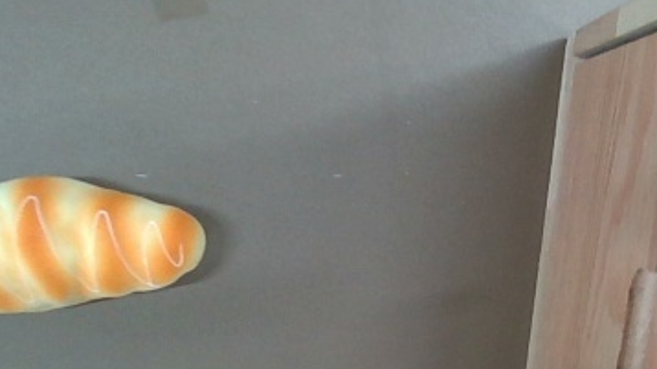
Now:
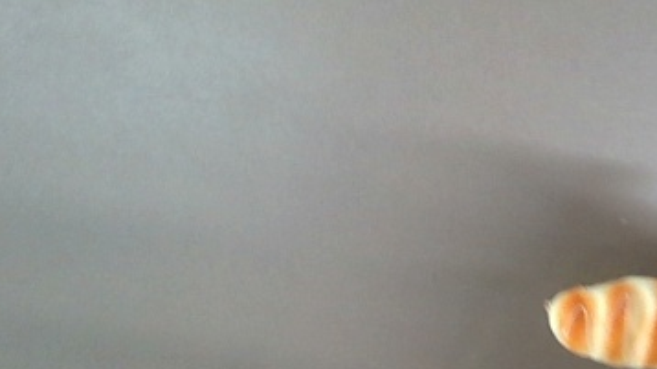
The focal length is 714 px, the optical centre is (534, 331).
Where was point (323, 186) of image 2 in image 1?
out of view
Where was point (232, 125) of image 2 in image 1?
out of view
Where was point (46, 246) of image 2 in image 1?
out of view
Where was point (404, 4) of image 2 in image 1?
out of view
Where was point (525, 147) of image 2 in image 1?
out of view
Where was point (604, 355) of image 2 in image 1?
out of view
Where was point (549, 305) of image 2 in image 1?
out of view
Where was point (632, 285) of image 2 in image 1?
out of view
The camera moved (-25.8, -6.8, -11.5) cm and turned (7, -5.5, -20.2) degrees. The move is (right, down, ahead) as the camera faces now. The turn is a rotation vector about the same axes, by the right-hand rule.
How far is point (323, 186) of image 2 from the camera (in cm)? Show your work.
Same point in image 1: out of view, so can't triangulate
Estimated depth ≈ 46.8 cm
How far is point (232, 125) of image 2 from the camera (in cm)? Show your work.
Same point in image 1: out of view, so can't triangulate
Estimated depth ≈ 45.7 cm
